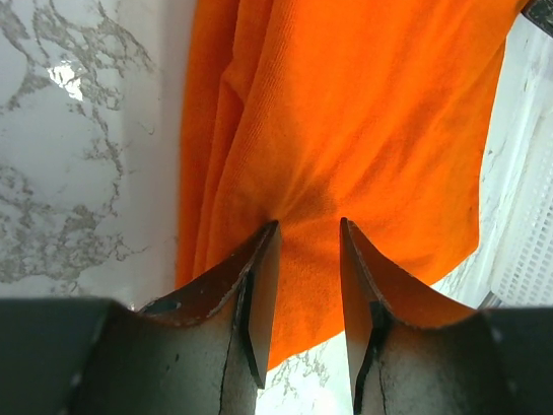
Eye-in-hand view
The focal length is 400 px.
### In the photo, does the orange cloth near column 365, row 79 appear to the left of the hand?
no

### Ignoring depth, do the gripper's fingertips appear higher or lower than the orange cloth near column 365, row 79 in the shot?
In the shot, the gripper's fingertips appear lower than the orange cloth near column 365, row 79.

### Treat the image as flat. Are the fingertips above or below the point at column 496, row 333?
The fingertips appear above the point at column 496, row 333 in the image.

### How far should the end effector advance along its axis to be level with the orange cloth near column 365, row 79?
Roughly 0.048 metres ahead of the tips.

